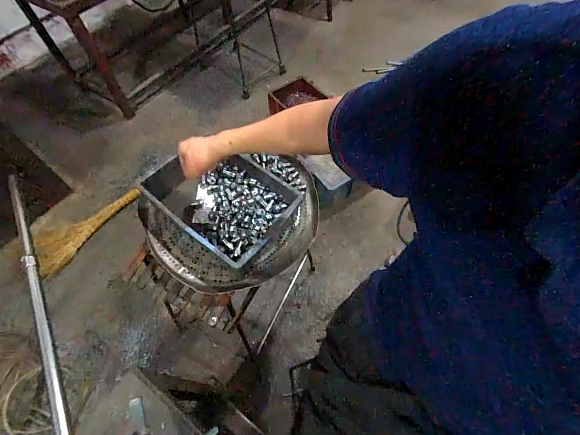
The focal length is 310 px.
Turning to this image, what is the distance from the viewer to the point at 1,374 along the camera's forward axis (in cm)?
131.3

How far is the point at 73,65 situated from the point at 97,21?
31.9cm

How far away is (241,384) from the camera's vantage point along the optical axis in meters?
1.084

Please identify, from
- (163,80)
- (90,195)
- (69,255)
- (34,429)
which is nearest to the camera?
(34,429)

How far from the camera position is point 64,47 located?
186.5 cm

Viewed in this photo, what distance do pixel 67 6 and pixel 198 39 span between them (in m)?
0.949

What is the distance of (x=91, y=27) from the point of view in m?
1.829

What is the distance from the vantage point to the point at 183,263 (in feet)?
2.116

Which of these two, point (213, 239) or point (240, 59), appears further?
point (240, 59)

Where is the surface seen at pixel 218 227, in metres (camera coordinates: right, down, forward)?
(-0.149, 0.021, 0.643)

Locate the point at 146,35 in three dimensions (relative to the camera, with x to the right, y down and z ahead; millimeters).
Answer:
(-964, -1218, 2082)

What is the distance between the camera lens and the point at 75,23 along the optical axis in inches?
66.54

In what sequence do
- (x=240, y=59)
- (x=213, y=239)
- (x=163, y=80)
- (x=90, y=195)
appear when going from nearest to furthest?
(x=213, y=239)
(x=90, y=195)
(x=163, y=80)
(x=240, y=59)

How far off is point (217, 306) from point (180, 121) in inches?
71.52

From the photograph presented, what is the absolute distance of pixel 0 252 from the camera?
148.3 centimetres

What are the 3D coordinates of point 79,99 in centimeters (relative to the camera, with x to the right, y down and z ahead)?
(-138.0, -77.2, 203.0)

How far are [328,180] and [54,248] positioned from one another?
125.2cm

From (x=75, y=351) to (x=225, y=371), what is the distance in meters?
0.599

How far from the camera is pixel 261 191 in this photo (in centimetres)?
66.9

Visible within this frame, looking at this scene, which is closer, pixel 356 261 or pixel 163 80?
pixel 356 261

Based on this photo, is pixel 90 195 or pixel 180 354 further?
pixel 90 195

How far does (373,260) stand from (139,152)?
1520 mm

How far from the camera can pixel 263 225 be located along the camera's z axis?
0.619m
